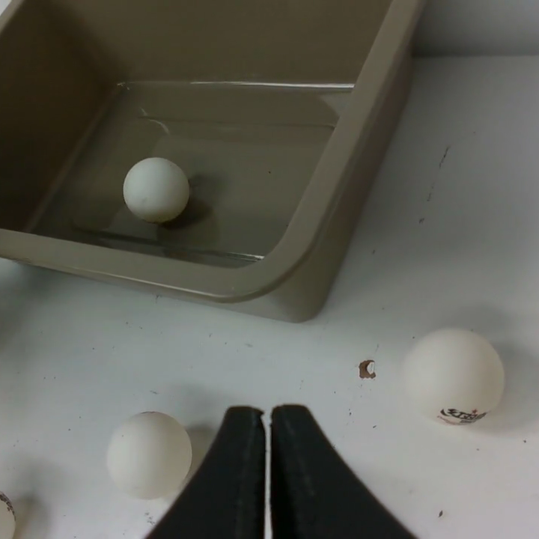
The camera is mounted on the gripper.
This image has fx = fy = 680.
Question: Give me the width of the table tennis ball at (454,373), please. [millimetres] No need to be exact.
Answer: 40 mm

